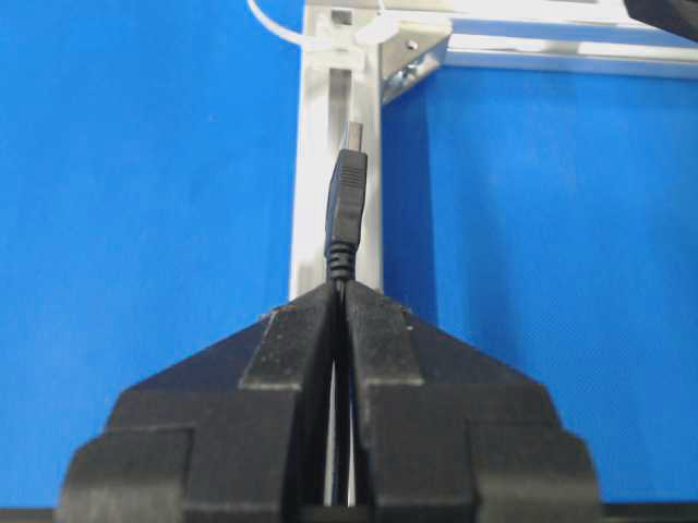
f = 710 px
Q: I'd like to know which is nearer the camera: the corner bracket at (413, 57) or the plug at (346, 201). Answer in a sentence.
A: When the corner bracket at (413, 57) and the plug at (346, 201) are compared by distance to the camera, the closer is the plug.
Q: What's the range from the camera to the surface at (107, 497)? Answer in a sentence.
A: Along the camera's viewing axis, the surface at (107, 497) is 6.6 cm out.
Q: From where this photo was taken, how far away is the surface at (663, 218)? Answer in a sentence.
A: The range from the camera to the surface at (663, 218) is 27.4 cm.
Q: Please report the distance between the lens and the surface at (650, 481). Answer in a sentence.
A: The surface at (650, 481) has a depth from the camera of 22.9 cm.
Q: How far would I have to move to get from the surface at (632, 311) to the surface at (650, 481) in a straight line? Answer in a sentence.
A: Measured point to point, the surface at (632, 311) and the surface at (650, 481) are 6.0 cm apart.
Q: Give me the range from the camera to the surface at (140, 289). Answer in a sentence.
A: Seen from the camera, the surface at (140, 289) lies at a depth of 24.7 cm.
